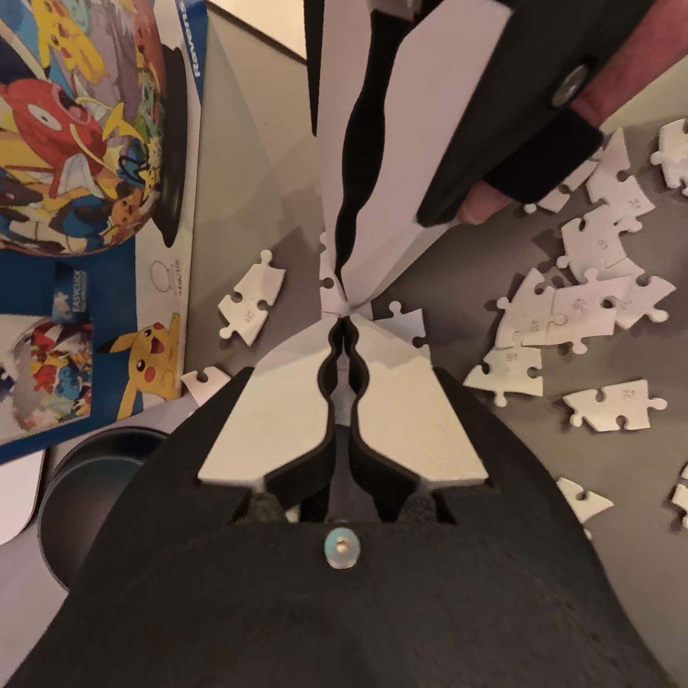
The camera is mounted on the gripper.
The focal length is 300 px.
### 1 inch: is the smooth grey tabletop at (x=508, y=439) farther than that from the camera?
Yes

### Along the optical axis, what's the offset from the point at (x=569, y=168) to the point at (x=555, y=287)? [inches] Leave out the unit.
2.6

### Give me the depth of the point at (x=612, y=509). [inches] Leave out the unit.
5.8

### From the point at (x=106, y=125), how far is the smooth grey tabletop at (x=508, y=439)? [inches] Leave out the unit.
5.8

### How much larger is the depth of the point at (x=680, y=107) than that of the point at (x=106, y=125)? [inches] Leave out the unit.
1.8

### What is the true 3D distance from the point at (x=612, y=509) to the point at (x=569, y=168)? [inches] Leave out the unit.
6.4

